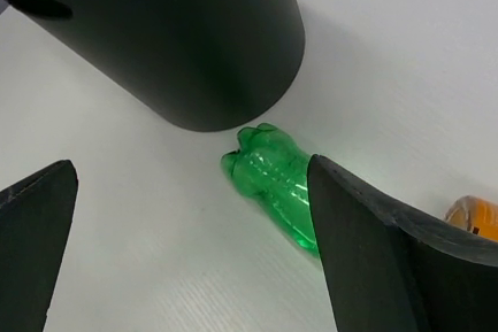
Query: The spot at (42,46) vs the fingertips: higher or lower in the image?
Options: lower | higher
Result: higher
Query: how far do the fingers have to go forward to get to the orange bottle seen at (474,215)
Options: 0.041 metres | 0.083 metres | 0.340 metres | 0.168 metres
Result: 0.041 metres
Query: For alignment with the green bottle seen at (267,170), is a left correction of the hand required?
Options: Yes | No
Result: No
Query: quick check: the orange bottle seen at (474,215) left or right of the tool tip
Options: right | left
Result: right
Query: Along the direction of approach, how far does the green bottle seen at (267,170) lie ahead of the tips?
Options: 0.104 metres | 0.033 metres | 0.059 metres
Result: 0.104 metres
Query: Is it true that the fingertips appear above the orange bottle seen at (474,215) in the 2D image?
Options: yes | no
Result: yes
